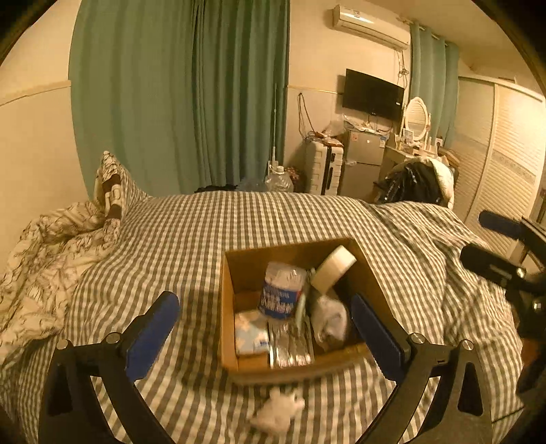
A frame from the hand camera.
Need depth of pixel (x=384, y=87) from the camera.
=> approximately 60.1 in
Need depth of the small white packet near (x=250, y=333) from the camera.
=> approximately 11.6 in
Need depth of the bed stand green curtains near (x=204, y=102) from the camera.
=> approximately 68.6 in
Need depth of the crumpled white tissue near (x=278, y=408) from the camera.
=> approximately 8.0 in
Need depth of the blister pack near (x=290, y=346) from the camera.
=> approximately 11.3 in
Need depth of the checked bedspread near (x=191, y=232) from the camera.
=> approximately 19.8 in
